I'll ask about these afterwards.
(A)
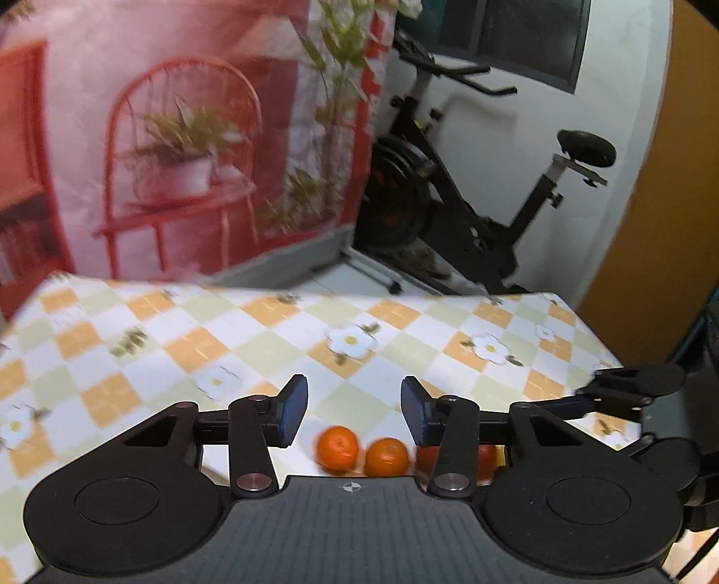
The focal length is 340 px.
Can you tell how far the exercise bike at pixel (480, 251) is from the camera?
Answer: 45.9 inches from the camera.
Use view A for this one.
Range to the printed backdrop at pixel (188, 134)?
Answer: Roughly 24.8 inches from the viewpoint.
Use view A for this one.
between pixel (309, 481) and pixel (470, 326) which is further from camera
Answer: The more distant is pixel (470, 326).
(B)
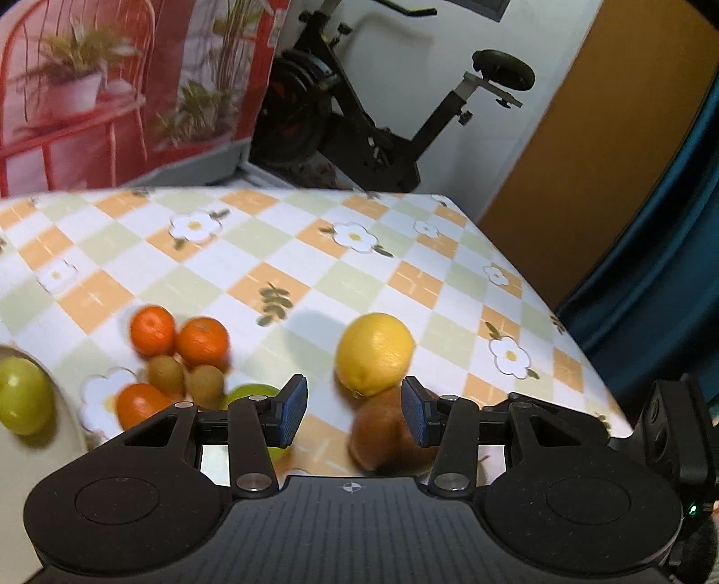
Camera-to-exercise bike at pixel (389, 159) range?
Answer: Approximately 43.1 inches.
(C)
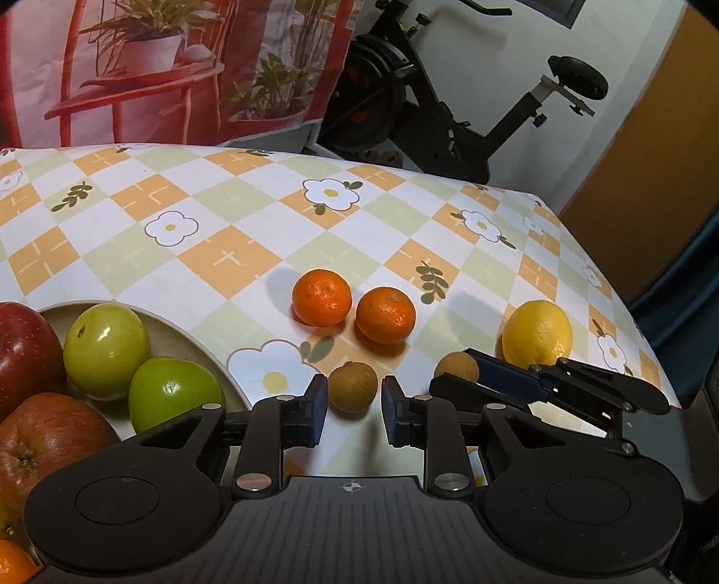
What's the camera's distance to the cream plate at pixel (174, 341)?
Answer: Looks like 6.0 inches.
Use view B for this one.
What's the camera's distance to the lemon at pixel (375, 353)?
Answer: Close to 8.8 inches.
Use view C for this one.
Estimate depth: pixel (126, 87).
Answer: It's 18.6 inches away.
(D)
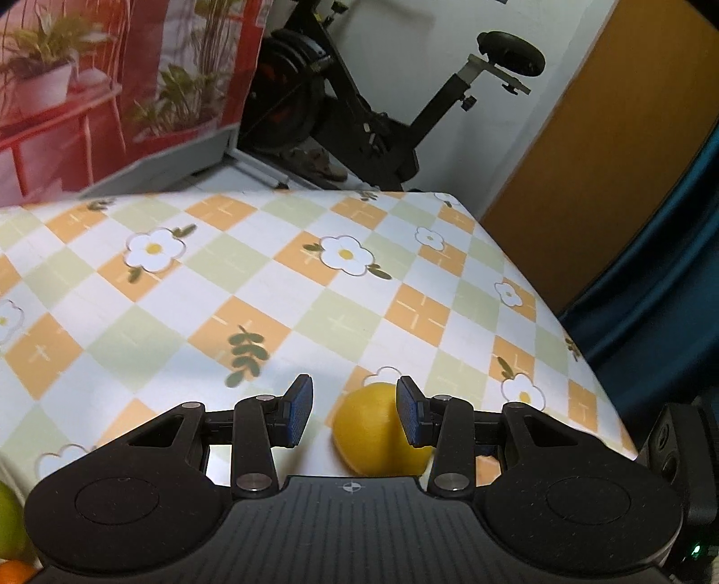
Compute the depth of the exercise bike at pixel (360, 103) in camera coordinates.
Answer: Approximately 32.6 inches.
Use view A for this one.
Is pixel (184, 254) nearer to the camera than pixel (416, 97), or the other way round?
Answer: Pixel (184, 254) sits closer.
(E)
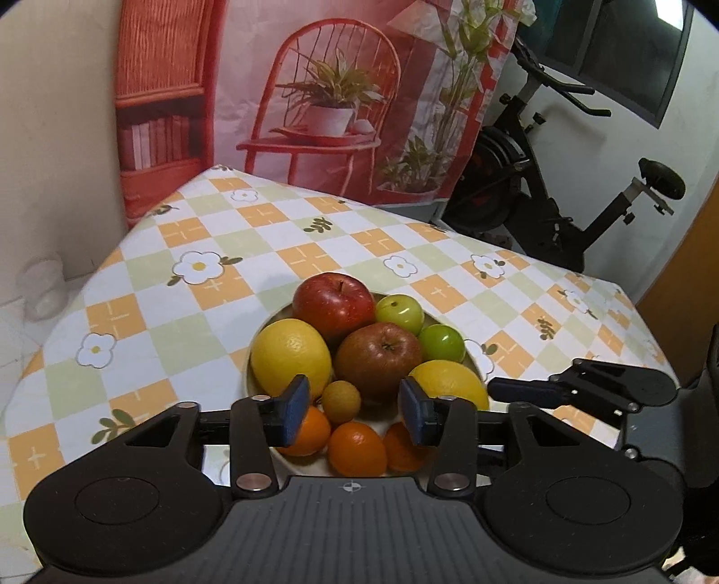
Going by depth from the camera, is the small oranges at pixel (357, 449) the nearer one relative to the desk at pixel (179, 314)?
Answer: Yes.
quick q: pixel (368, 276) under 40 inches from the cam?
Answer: Yes.
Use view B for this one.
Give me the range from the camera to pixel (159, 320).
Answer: Looks like 8.2 inches.
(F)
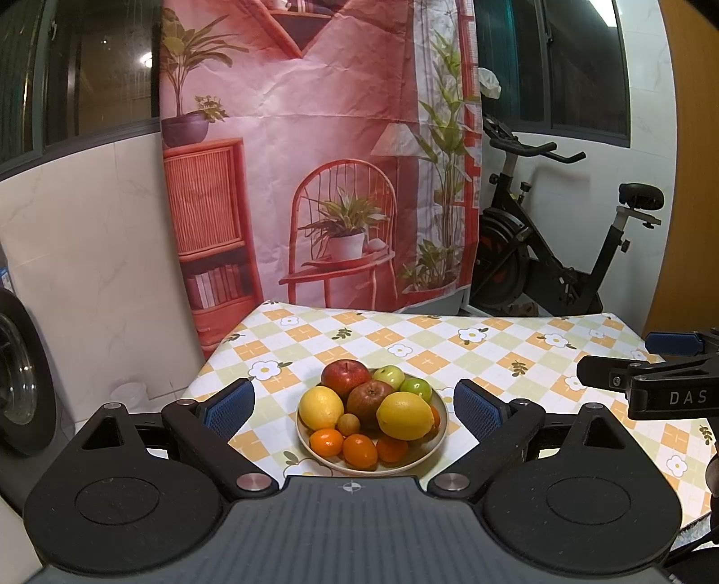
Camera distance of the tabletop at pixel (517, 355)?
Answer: That's 21.9 inches.
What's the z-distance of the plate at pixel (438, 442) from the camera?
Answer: Roughly 14.3 inches.
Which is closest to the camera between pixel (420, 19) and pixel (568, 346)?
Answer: pixel (568, 346)
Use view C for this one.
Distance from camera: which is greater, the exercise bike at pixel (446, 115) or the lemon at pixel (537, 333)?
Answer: It's the exercise bike.
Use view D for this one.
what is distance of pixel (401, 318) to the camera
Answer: Roughly 11.6 inches from the viewpoint.
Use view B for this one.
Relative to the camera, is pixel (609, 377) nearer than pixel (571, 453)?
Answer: No.
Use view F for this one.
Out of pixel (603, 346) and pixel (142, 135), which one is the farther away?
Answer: Pixel (142, 135), by depth.
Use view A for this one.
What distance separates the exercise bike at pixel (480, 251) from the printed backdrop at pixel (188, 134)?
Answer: I'd say 40.0 inches.
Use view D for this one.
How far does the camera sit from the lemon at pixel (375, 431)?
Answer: Around 6.5 inches.
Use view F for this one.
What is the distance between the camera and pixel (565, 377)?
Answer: Somewhere near 18.9 inches.
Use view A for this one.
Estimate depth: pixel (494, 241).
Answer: Depth: 44.1 inches.
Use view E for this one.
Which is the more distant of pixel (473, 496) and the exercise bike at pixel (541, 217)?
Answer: The exercise bike at pixel (541, 217) is farther.
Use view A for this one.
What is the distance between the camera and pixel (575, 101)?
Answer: I'd say 35.8 inches.
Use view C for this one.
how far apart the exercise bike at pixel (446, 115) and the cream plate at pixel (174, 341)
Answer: Estimated: 39.8 inches.
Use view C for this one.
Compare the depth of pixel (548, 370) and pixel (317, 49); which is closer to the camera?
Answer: Closer: pixel (548, 370)
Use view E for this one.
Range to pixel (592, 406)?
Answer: Close to 6.5 inches.
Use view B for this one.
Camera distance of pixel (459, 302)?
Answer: Looks like 14.6 inches.
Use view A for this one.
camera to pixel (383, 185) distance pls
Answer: Approximately 50.7 inches.
